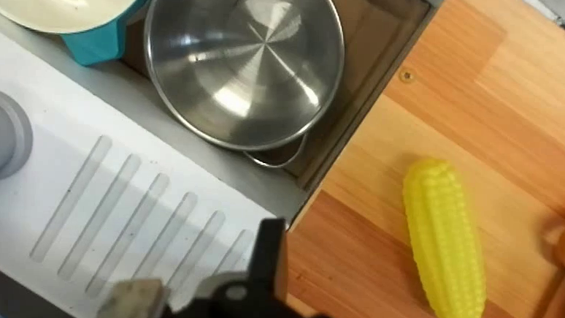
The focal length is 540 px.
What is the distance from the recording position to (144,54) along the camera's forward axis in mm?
369

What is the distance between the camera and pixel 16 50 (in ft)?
0.991

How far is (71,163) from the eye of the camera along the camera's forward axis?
0.996ft

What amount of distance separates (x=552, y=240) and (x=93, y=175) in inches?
9.81

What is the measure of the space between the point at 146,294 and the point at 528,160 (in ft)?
0.733

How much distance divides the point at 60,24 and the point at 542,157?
11.09 inches

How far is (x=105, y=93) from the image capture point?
310 mm

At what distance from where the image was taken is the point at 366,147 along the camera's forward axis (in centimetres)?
28.0

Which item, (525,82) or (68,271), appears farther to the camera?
(68,271)

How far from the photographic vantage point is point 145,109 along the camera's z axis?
1.069ft

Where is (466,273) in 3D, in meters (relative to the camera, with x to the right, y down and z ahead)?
(0.092, 0.057, 0.258)

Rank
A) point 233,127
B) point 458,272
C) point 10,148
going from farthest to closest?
point 233,127, point 10,148, point 458,272

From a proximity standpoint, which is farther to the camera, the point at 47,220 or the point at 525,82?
the point at 47,220

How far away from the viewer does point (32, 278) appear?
0.316 metres

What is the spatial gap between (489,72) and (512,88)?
0.57 inches

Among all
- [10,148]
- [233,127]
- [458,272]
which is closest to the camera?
[458,272]

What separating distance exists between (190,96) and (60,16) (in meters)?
0.087

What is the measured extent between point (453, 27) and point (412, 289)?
0.465ft

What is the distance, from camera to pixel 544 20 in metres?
0.257

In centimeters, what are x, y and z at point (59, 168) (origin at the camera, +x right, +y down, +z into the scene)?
(-11.9, 0.5, 30.5)

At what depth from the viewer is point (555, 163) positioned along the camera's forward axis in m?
0.265

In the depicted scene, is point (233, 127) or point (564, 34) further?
point (233, 127)

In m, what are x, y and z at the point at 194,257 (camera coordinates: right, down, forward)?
(-0.048, 0.055, 0.305)
